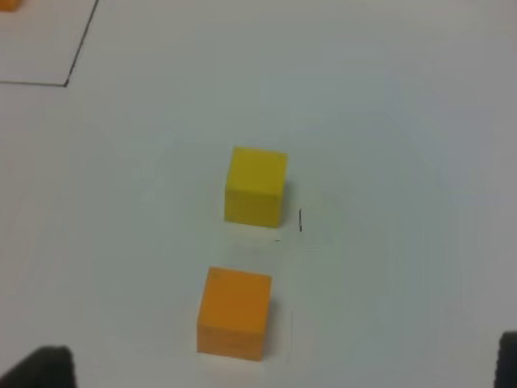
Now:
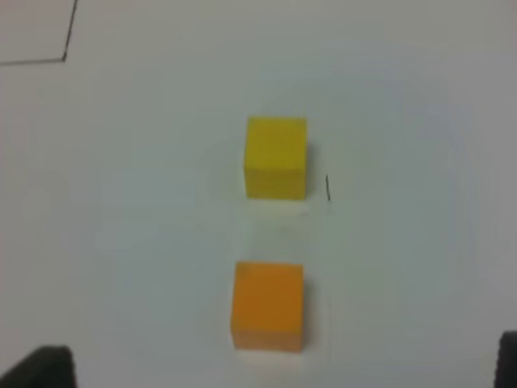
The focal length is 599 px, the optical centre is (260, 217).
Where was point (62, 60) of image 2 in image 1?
[64, 86]
